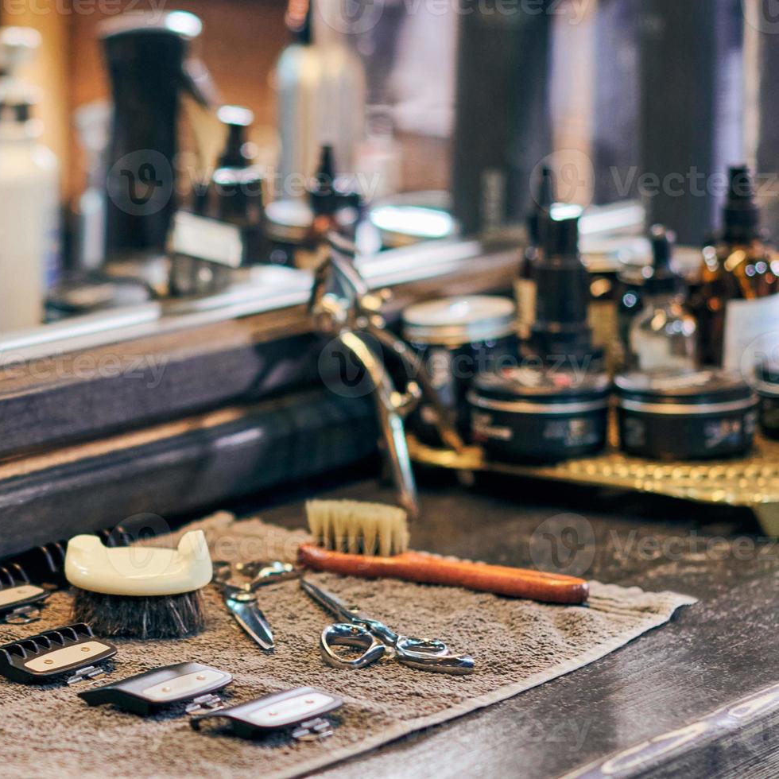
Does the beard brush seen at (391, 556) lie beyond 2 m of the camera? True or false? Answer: False
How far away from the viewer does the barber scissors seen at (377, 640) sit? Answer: 1.18 m
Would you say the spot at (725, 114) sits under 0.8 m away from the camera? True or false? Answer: False
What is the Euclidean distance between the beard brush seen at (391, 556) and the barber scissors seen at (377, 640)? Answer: 0.12 m
